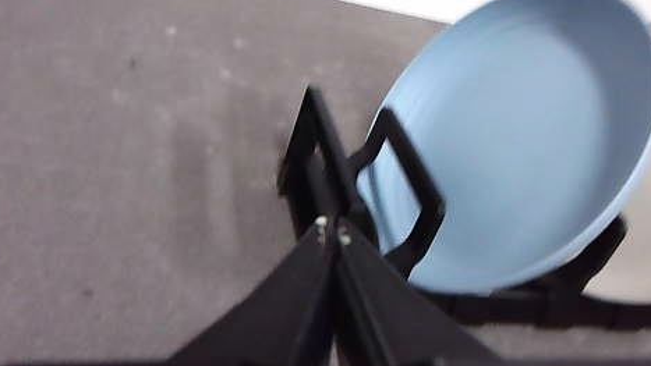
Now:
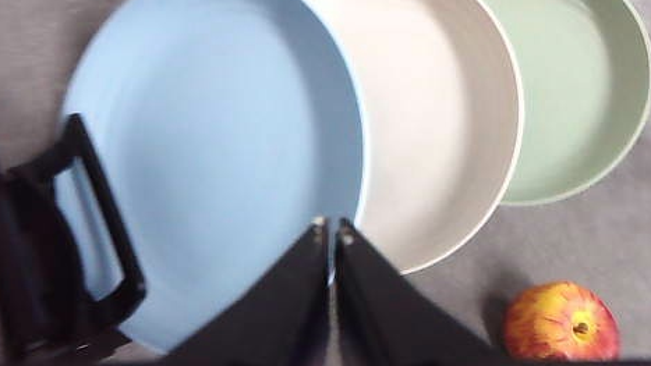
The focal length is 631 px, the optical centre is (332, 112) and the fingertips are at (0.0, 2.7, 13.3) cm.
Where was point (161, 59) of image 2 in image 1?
[460, 81]
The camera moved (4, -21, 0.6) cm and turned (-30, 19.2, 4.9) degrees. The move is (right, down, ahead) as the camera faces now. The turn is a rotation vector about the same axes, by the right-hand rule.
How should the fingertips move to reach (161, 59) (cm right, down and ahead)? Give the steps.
Match in image 1: (460, 81)
Lens distortion: small
With the camera's turn undone = (460, 81) rotated by (30, -19.2, -4.9) degrees = (225, -299)
Disparity in y = -299 - 59 = -358 px
Pixels from centre = -299 - 112 = -411 px
Depth = (focal length * move down - pixels from centre * move ahead) / disparity = (631 * (-21) - (-411) * 0.6) / (-358) = (-13251 - (-246.6)) / (-358) = -13004.4 / (-358) = 36.3 cm
Right of the camera = (x - centre x) * depth / focal length = (161 - 332) * 36.3 / 631 = -9.8 cm
Down from the camera = (y - centre y) * depth / focal length = (59 - 112) * 36.3 / 631 = -3.0 cm
From the fingertips = (right, down, depth) - fingertips = (-9.8, -3.0, 36.3) - (0.0, 2.7, 13.3) = (-9.8, -5.7, 23.0) cm
If I closed now, would that point be between the fingertips? no
